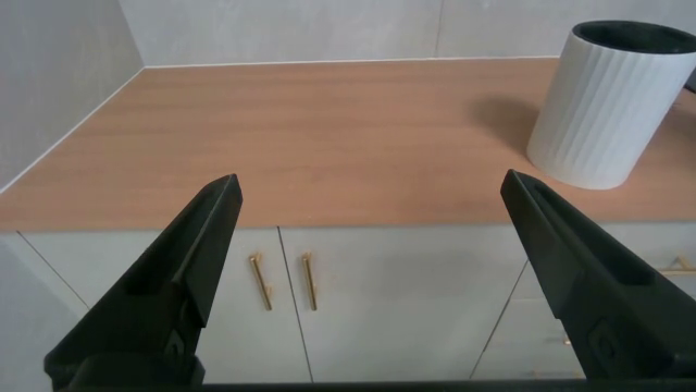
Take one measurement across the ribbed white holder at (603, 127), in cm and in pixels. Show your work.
Actual size ≈ 24.0 cm
Edges: (581, 187), (642, 22)
Size in the image = sqrt((642 - 581)^2 + (187 - 22)^2) = 176 px
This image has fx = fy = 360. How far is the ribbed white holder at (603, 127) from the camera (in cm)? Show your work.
Distance from the camera = focal length * actual size / size in the image = 360 * 24.0 / 176 = 49.1 cm
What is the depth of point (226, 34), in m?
0.916
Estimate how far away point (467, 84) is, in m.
0.825
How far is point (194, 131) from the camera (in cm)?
68.9
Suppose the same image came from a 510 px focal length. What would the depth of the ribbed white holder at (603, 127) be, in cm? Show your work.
Distance from the camera = focal length * actual size / size in the image = 510 * 24.0 / 176 = 69.5 cm
